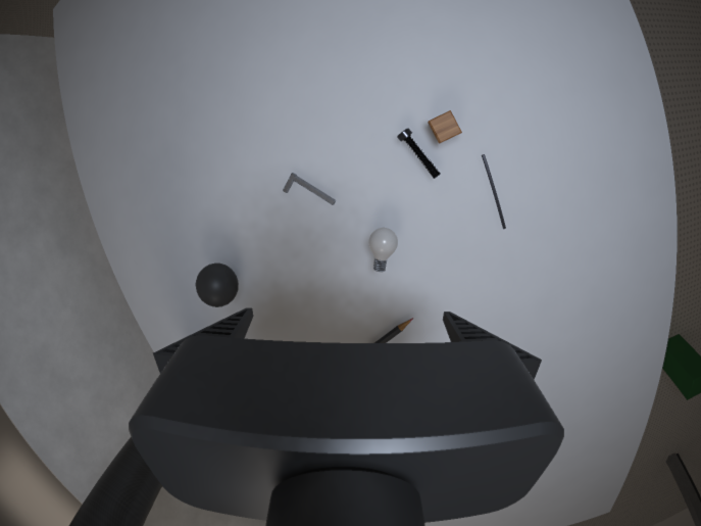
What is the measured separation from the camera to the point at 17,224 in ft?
1.199

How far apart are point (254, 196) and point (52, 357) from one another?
1.569 ft

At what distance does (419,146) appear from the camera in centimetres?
31.8

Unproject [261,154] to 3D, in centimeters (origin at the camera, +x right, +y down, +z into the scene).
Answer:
(-10.3, -12.5, 35.5)

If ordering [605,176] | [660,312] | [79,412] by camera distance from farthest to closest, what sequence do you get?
[79,412], [660,312], [605,176]

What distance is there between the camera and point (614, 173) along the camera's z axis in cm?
27.5

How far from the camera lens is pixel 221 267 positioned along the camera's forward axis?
1.268ft

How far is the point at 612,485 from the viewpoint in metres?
0.439

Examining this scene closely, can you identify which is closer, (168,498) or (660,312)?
(660,312)

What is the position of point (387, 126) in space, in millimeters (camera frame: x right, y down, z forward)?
(38, -142, 318)

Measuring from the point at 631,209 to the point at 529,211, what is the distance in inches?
5.56

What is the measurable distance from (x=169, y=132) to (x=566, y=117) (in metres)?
0.480

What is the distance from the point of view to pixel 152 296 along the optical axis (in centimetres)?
47.3

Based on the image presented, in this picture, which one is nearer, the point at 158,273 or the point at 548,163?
the point at 548,163

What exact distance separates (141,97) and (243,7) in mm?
193

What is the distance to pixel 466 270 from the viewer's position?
35.4 centimetres

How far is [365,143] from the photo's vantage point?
0.329 m
